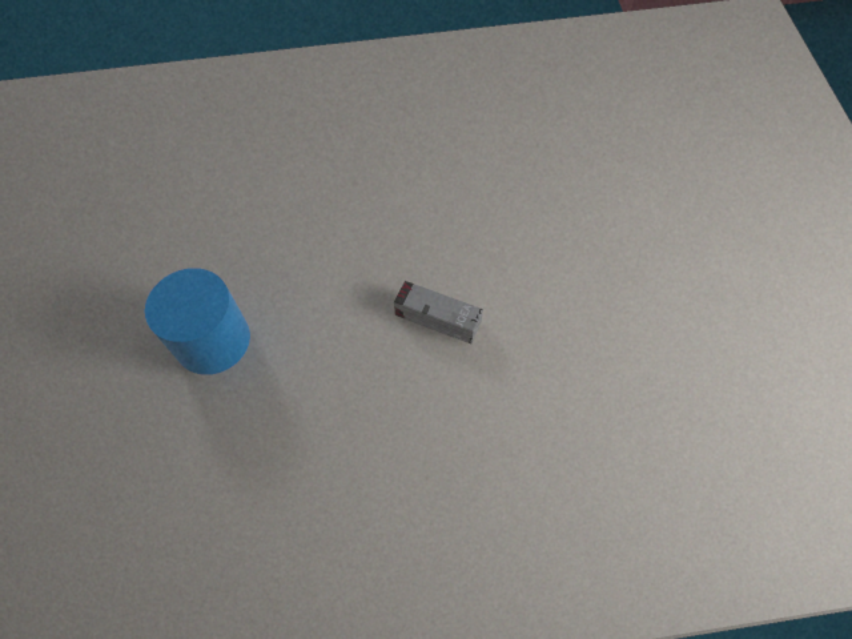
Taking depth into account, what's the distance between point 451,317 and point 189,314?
19 centimetres

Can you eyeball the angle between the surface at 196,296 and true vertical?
90°

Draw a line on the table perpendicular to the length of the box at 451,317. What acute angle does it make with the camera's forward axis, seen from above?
23°

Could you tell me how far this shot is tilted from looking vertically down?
27°

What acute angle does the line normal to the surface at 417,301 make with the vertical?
1°

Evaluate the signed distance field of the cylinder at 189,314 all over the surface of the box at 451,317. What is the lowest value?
11 centimetres

